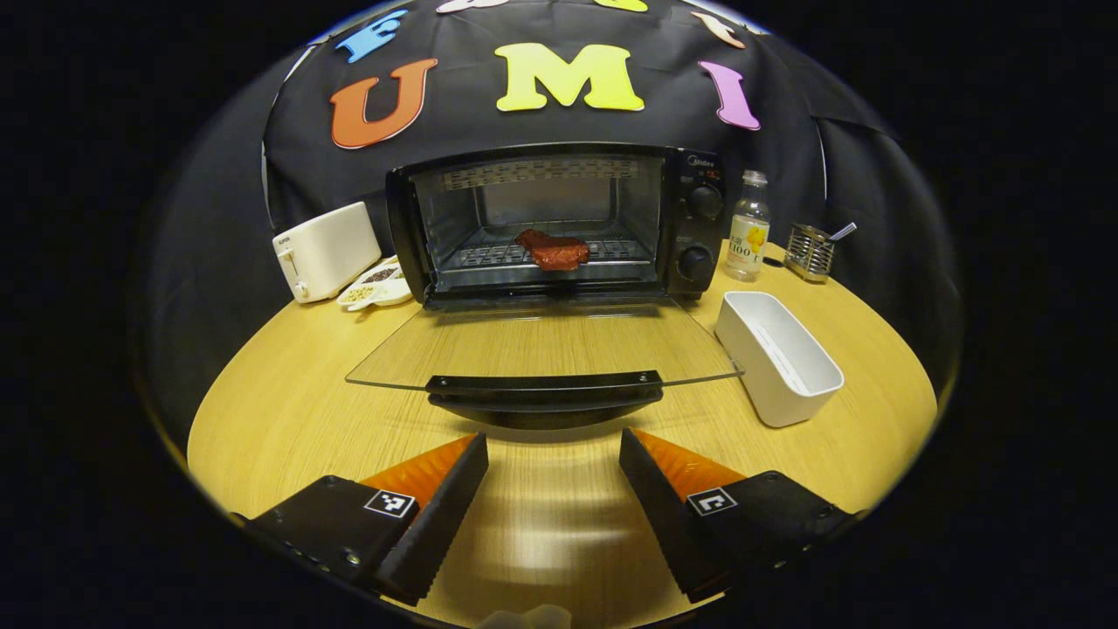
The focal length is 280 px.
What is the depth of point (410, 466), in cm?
9.7
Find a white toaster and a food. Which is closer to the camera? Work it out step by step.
White toaster: pixel (327, 250), depth ≈ 33.6 cm
Food: pixel (556, 252), depth ≈ 26.4 cm
Depths: 26.4 < 33.6
Answer: food
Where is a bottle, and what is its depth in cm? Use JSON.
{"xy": [751, 210], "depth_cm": 27.1}
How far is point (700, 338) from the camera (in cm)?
24.0
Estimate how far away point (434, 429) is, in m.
0.171
